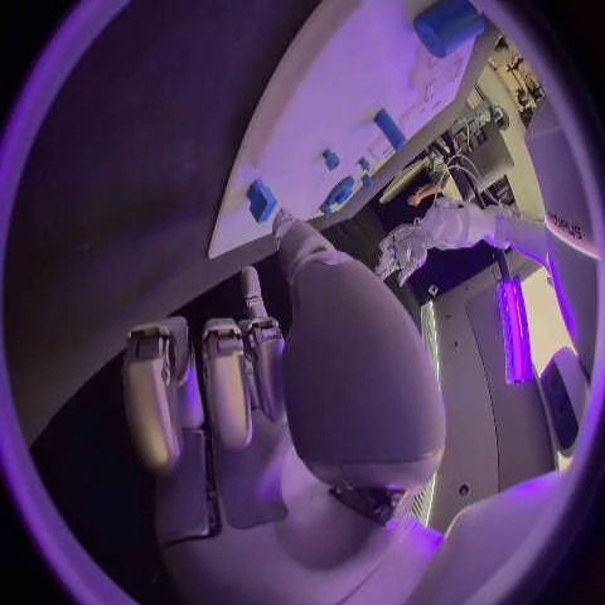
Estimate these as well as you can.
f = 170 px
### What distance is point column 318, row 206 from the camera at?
Roughly 30.3 cm from the viewpoint.

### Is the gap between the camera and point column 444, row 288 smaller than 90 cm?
no

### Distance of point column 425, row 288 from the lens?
I'd say 235.6 cm.

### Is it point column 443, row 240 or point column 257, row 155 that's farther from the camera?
I'd go with point column 443, row 240.

